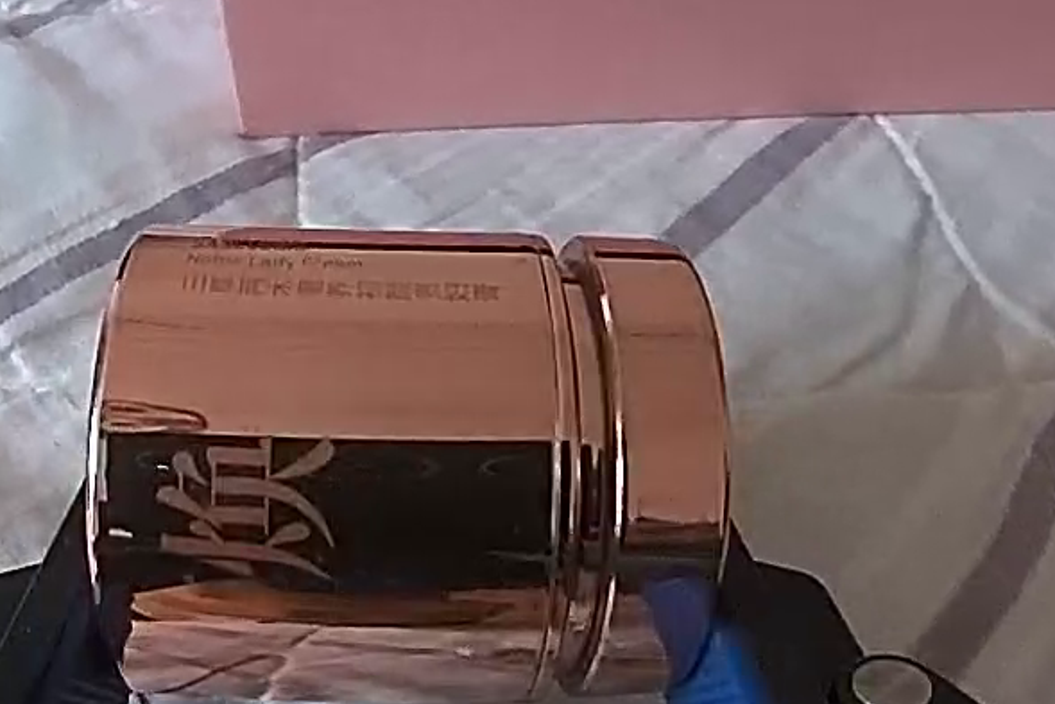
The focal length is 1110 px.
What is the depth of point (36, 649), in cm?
8.1
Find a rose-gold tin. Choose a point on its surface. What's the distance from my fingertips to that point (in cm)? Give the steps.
Where the fingertips would meet: at (383, 479), depth ≈ 13.1 cm
Rose-gold tin: at (377, 464), depth ≈ 8.4 cm
Forward = object depth - fingertip depth = 8.4 - 13.1 = -4.7 cm
Right of the fingertips ≈ 0.0 cm
Down from the fingertips ≈ -1.3 cm
Total distance = √(forward² + right² + down²) = √((-4.7)² + 0.0² + (-1.3)²) = 4.9 cm
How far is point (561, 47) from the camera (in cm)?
17.5
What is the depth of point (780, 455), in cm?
13.2
